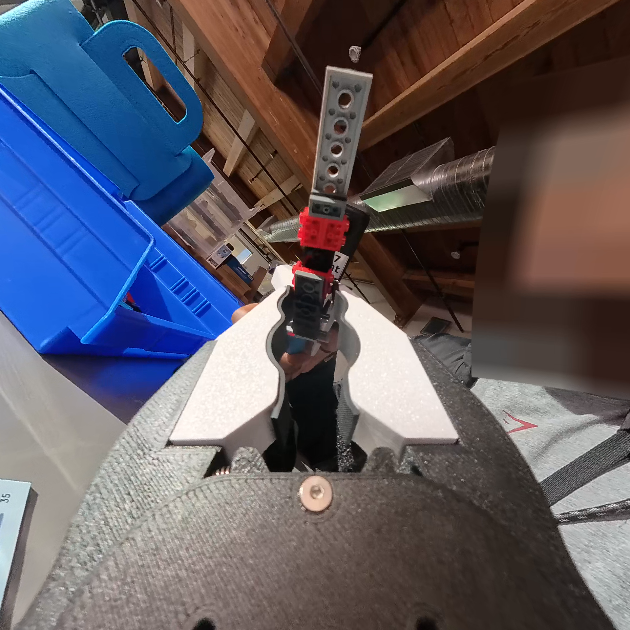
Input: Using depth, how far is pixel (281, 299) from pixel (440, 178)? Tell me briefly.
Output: Close to 2.27 m.
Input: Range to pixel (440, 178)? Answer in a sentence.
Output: I'd say 1.93 m.
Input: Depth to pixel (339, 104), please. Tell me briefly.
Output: Around 0.09 m.
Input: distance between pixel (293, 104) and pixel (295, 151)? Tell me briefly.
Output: Around 0.56 m.
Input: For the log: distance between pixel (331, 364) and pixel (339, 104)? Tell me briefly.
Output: Somewhere around 0.28 m.
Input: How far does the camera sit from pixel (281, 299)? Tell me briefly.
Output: Roughly 0.12 m.
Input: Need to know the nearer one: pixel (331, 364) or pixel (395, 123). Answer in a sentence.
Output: Pixel (331, 364) sits closer.
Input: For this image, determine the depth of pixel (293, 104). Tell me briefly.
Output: About 3.52 m from the camera.
